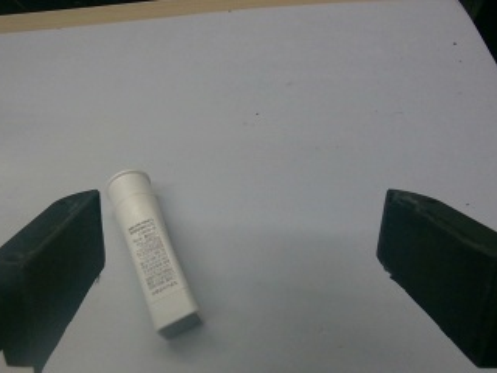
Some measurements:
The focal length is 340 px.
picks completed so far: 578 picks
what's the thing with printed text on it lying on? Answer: a pale flat surface
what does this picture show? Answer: a white tube with small printed text lies on a pale, lightly speckled surface, with a dark gripper finger on each side of the view.
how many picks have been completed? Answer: 578 picks
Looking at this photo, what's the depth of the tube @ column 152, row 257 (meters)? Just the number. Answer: 0.158
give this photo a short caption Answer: white tube between two dark gripper fingers
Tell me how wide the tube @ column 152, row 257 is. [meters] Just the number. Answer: 0.019
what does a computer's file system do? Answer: it organizes how files are stored and found on a drive.
